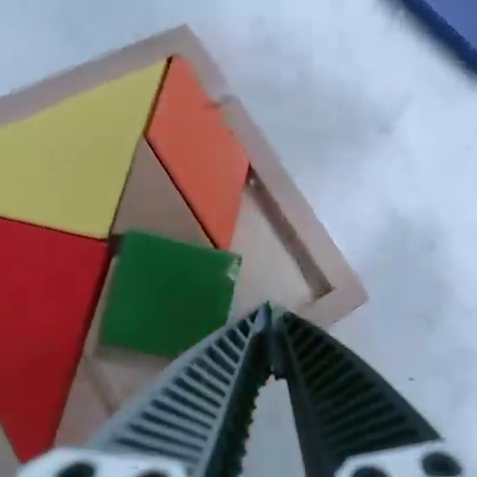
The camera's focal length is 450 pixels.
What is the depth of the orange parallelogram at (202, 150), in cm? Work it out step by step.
Actual span: about 2.5 cm
Edge pixels: (168, 173), (231, 132)
Span in pixels = sqrt((231 - 168)^2 + (173 - 132)^2) = 75 px
Distance = focal length * actual span / span in pixels = 450 * 2.5 / 75 = 15.0 cm
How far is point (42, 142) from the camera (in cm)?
14.1
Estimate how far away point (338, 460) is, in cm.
7.8
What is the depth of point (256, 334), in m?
0.113
